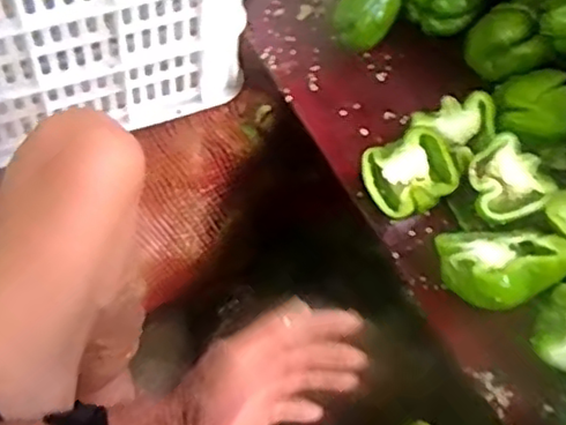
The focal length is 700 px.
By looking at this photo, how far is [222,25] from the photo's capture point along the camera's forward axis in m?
0.665

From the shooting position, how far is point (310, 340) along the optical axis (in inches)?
20.64

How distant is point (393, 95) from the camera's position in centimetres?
70.7

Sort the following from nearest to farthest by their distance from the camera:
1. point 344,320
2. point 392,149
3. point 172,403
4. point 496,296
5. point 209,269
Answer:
point 172,403, point 344,320, point 496,296, point 392,149, point 209,269

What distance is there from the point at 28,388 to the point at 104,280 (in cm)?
8.7

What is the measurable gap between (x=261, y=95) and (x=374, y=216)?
7.63 inches

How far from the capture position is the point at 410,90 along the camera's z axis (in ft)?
2.322

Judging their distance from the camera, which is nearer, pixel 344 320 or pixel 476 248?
pixel 344 320

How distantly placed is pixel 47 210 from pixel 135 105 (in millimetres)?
281

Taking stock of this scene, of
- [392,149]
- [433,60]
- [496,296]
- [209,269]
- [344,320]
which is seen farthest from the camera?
[209,269]

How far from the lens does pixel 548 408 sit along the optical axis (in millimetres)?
603

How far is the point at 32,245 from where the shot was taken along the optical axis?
45.0cm

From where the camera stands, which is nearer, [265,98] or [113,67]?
[113,67]

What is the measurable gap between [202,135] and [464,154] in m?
0.277

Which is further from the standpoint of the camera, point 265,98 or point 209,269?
point 209,269

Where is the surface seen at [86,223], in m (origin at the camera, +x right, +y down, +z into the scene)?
(-0.134, 0.008, 0.468)

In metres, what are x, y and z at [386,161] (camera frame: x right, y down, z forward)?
(0.095, -0.047, 0.643)

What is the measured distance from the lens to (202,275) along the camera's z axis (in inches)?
33.99

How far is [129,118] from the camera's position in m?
0.717

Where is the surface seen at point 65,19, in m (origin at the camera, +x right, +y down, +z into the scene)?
(-0.183, -0.163, 0.572)

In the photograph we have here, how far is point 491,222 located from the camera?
63.5cm

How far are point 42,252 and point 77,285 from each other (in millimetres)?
36

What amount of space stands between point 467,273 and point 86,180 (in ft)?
1.051
